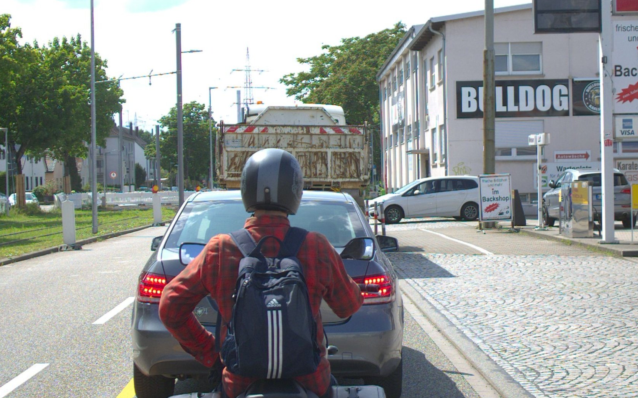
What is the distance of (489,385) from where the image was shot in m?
10.1

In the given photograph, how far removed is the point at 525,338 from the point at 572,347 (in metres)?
0.89

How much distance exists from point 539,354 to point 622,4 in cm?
1555

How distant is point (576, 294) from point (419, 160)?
2030 inches

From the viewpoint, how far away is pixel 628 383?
9.65 meters

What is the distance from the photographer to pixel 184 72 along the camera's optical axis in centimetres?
6996

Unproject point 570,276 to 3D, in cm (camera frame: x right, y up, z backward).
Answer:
(367, -113, -1911)

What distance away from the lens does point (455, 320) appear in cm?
1432

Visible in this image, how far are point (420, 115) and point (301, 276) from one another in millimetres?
62892

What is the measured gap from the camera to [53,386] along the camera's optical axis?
9.95m

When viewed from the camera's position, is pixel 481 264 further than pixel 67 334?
Yes

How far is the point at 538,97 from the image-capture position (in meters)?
49.6

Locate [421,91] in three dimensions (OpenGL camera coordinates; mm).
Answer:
(5213, 5433, -66463)

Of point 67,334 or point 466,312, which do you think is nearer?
point 67,334

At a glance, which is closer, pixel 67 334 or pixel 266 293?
pixel 266 293

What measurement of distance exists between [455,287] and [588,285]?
6.07 feet

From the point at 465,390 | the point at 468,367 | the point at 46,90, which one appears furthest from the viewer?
the point at 46,90

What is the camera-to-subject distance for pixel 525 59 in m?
49.9

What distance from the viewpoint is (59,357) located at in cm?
1150

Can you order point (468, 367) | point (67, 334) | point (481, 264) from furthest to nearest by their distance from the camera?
point (481, 264), point (67, 334), point (468, 367)

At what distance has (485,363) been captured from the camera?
36.3 feet

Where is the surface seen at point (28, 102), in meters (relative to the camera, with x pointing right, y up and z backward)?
(-15.79, 5.21, -71.43)

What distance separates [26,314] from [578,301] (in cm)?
657
